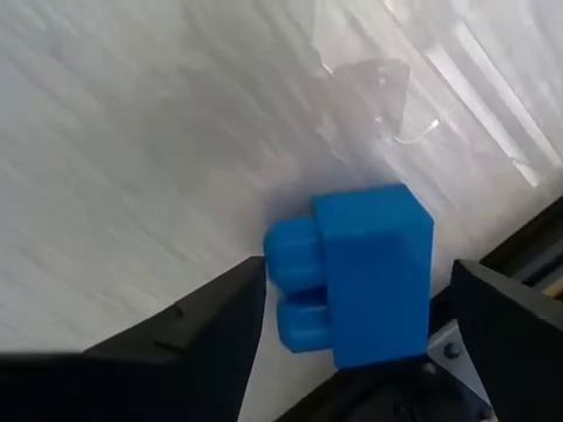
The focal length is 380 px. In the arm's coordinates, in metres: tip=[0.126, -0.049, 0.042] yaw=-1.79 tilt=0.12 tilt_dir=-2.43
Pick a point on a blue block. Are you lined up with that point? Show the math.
Blue block: pixel (348, 257)
Where the gripper would land: (351, 241)
Error right in the image ≈ -0.001 m
Error up in the image ≈ -0.005 m
Image right, in the arm's axes = (cos(yaw), sin(yaw)) = (cos(-1.79), sin(-1.79)) = (-0.217, -0.976)
Image up, in the arm's axes = (-sin(yaw), cos(yaw)) = (0.976, -0.217)
Move = error right × image right + error up × image up = -0.001 × (-0.217, -0.976) + (-0.005) × (0.976, -0.217) = (-0.005, 0.002) m
Goal = tip + move = (0.126, -0.049) + (-0.005, 0.002) = (0.121, -0.047) m
Length of the move = √((-0.005)² + 0.002²) = 0.005 m
Lined up (within 0.02 m)? 0.005 < 0.02, so yes
